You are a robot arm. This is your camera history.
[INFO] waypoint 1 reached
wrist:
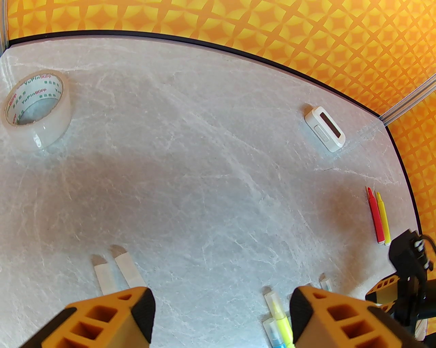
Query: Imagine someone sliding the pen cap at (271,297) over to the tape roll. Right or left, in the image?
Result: left
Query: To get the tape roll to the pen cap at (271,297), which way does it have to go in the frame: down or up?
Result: down
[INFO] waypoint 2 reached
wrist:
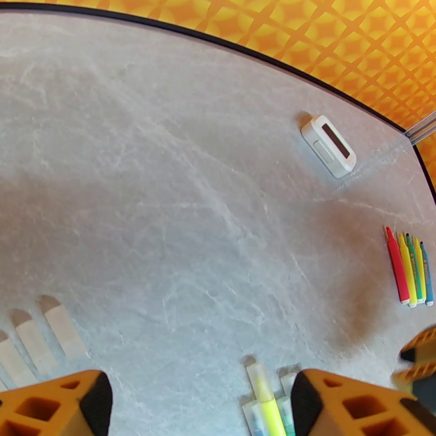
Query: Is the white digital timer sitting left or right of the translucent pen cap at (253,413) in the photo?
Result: right
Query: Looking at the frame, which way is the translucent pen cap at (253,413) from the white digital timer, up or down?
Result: down
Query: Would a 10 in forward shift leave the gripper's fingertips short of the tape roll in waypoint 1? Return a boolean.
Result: false
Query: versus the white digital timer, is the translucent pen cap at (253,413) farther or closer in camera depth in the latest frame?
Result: closer
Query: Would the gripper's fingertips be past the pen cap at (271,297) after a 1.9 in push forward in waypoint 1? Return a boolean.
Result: false
